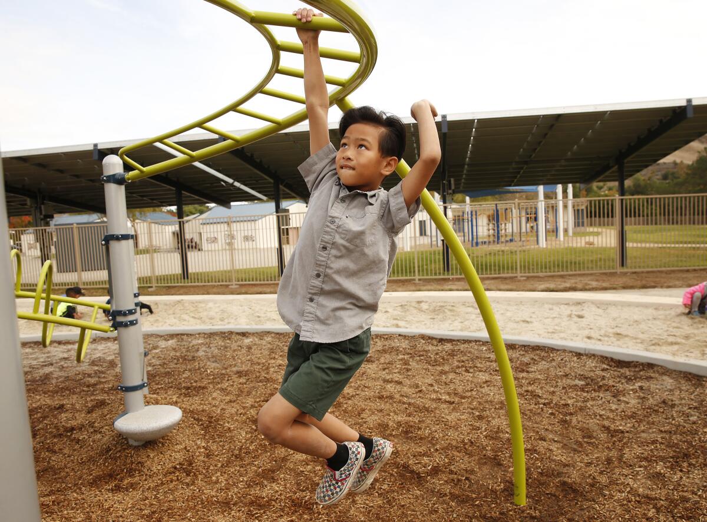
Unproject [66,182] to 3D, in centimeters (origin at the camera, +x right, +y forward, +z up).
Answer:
(-898, 1557, 245)

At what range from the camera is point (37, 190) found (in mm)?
16250

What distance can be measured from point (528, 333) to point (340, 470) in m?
4.47

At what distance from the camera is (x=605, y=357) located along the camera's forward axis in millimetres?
4383

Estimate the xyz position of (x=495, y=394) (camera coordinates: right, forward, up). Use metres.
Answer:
(1.03, 3.61, -0.97)

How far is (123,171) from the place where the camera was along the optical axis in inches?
114

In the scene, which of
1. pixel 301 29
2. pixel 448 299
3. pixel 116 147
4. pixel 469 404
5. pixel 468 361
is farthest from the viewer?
pixel 116 147

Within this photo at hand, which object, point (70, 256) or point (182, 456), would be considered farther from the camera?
point (70, 256)

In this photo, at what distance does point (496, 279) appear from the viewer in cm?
1108

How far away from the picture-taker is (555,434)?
292 cm

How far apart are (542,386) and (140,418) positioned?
278 centimetres

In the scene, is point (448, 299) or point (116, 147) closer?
point (448, 299)

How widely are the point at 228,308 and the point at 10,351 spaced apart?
763cm

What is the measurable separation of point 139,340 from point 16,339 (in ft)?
7.31

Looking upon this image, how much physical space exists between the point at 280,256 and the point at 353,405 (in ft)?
30.7

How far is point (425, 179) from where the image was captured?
1625mm

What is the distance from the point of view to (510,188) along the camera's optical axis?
20141mm

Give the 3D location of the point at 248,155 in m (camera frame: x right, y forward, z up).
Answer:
(-2.58, 12.23, 2.60)

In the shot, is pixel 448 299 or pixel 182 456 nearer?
pixel 182 456

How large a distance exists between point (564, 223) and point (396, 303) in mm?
6266

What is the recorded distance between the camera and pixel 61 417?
341 cm

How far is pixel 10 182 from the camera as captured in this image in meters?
15.0

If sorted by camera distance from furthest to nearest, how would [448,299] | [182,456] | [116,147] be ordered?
[116,147] → [448,299] → [182,456]
